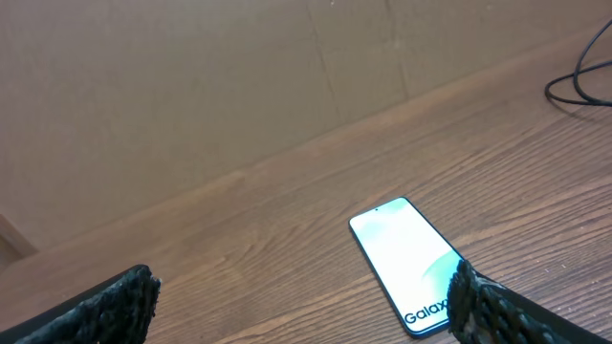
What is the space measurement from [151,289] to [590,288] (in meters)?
0.293

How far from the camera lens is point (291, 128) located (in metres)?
0.622

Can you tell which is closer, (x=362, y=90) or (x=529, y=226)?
(x=529, y=226)

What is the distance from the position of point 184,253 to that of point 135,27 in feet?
1.227

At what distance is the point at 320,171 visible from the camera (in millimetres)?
510

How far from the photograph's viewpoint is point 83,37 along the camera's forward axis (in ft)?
1.627

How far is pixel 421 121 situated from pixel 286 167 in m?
0.250

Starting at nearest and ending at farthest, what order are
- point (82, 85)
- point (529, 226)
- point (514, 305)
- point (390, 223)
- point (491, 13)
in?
point (514, 305) → point (529, 226) → point (390, 223) → point (82, 85) → point (491, 13)

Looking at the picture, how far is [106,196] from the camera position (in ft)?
1.985

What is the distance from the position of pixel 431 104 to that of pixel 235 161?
1.299 feet

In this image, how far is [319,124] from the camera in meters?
0.630

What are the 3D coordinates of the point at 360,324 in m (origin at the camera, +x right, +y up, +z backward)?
(0.045, -0.130, -0.264)

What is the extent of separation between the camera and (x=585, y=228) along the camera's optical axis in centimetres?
26.7

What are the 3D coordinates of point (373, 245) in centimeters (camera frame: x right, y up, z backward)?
(7.0, -7.6, -32.6)

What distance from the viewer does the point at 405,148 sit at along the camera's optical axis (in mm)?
481

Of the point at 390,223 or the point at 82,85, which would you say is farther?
the point at 82,85

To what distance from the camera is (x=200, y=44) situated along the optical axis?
532 millimetres
